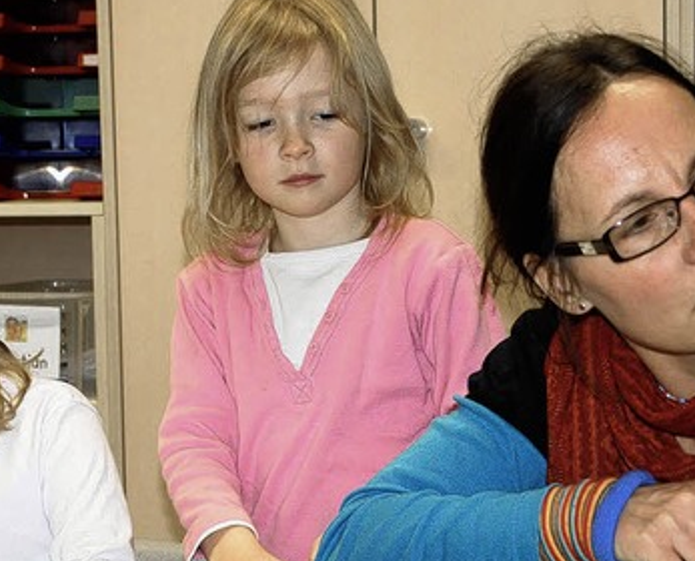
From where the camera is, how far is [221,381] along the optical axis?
2.14 meters

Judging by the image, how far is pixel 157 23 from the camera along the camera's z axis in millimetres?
2936

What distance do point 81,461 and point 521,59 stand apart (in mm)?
702

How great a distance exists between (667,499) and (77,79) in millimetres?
2150

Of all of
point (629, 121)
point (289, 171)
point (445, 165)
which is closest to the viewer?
point (629, 121)

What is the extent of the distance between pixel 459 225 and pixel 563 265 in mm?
1226

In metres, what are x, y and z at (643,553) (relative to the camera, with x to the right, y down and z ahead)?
(0.23, 0.21, 1.24)

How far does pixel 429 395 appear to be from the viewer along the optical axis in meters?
2.08

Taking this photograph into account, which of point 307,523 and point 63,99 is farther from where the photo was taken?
point 63,99

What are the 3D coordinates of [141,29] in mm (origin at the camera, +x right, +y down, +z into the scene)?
(-367, -447, 2945)

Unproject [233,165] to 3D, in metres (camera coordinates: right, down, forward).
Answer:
(-0.15, -0.15, 2.18)

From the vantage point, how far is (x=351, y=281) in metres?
2.11

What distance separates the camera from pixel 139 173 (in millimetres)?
2951

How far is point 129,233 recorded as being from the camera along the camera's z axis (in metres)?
2.95

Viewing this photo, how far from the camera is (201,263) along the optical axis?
2233 millimetres

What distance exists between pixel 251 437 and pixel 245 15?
54cm

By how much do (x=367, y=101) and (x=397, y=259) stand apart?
0.68 feet

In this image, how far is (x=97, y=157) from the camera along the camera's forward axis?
9.93ft

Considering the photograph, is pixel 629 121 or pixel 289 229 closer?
pixel 629 121

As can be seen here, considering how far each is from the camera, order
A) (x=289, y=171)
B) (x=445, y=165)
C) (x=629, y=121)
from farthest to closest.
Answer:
1. (x=445, y=165)
2. (x=289, y=171)
3. (x=629, y=121)

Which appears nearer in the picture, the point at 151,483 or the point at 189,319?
the point at 189,319

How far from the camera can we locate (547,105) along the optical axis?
1.49 meters

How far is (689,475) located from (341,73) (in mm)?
809
